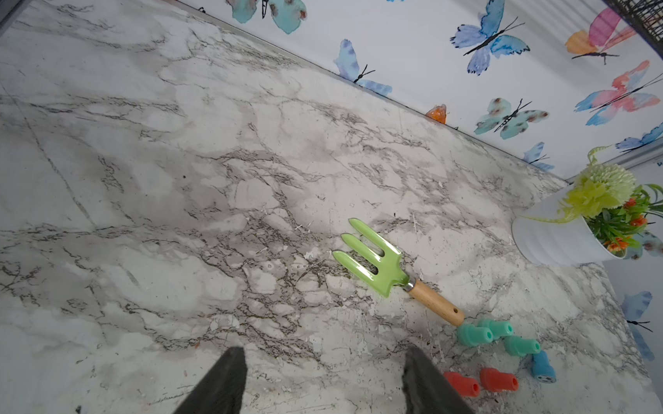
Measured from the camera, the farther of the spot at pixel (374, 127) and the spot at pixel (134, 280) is the spot at pixel (374, 127).
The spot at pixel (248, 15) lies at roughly 15.8 inches from the camera.
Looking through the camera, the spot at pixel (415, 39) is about 17.5 inches away.
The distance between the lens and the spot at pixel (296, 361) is 10.4 inches.
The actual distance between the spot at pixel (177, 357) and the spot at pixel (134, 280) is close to 3.0 inches.
